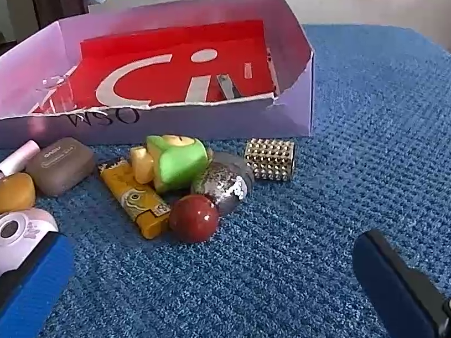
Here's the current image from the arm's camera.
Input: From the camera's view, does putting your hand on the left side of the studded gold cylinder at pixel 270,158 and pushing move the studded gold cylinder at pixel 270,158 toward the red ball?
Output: No
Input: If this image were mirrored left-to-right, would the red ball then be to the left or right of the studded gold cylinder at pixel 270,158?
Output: Right
